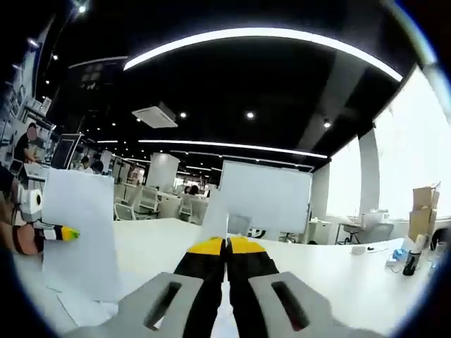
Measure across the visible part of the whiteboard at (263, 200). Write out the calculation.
Physical span ≈ 59.0 cm
Opposite edges: (260, 228), (268, 166)
Span in pixels = √((268 − 260)² + (228 − 166)²) = 63 px
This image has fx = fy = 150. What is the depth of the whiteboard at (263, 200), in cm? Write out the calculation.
Depth = focal length × physical span ÷ span in pixels = 150 × 59.0 ÷ 63 = 140.5 cm
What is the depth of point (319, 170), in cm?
483.1
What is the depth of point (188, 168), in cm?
504.6
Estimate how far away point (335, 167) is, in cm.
350.8
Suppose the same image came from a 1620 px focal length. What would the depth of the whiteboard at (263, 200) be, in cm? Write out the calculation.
Depth = focal length × physical span ÷ span in pixels = 1620 × 59.0 ÷ 63 = 1517.1 cm
